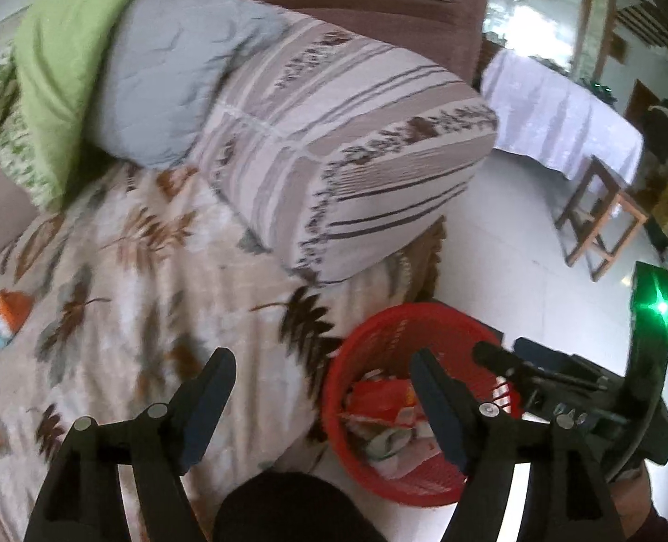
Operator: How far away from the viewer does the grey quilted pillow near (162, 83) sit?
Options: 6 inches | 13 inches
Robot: 13 inches
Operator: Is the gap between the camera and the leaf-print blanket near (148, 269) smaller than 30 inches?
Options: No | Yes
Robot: Yes
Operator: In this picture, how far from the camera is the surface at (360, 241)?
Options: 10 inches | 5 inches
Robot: 10 inches
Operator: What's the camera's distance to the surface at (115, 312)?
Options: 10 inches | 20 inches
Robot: 10 inches
